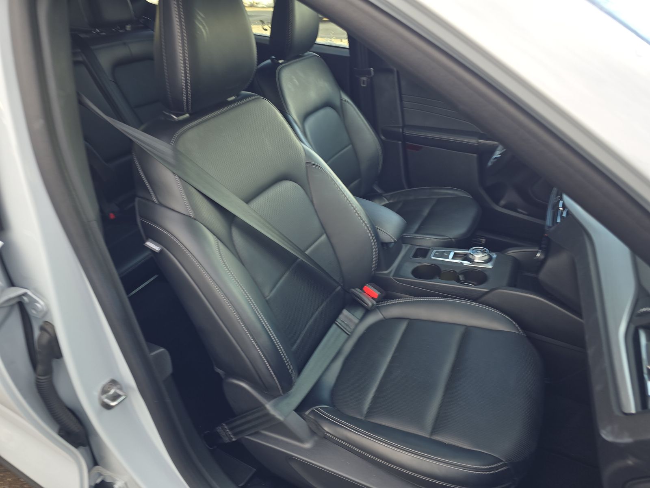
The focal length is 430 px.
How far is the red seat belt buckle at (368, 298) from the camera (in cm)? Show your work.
Endpoints: (351, 288), (373, 308)
True size: about 7.8 cm
Size in the image = sqrt((373 - 351)^2 + (308 - 288)^2) = 30 px
Depth = focal length * true size / size in the image = 430 * 7.8 / 30 = 111.8 cm
